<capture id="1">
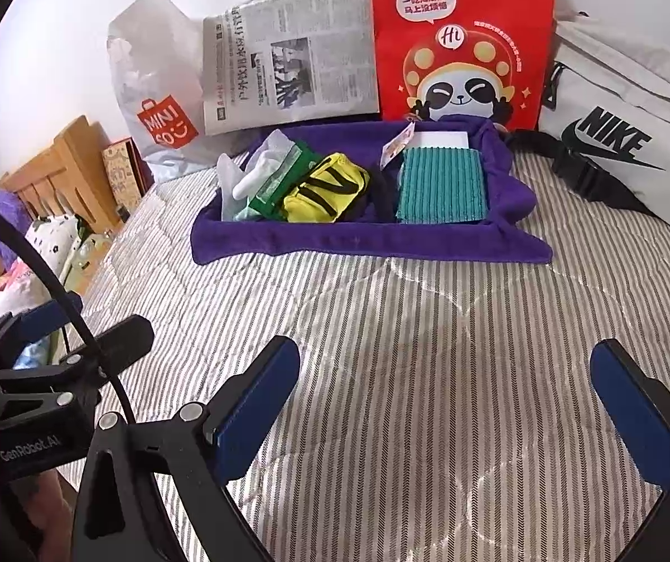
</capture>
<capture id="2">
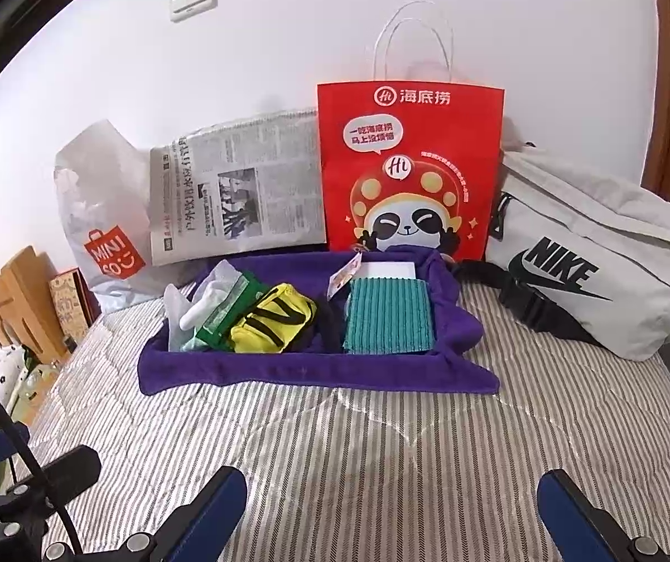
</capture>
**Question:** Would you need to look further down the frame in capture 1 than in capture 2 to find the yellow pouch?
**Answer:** no

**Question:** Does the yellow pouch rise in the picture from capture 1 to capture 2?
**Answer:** no

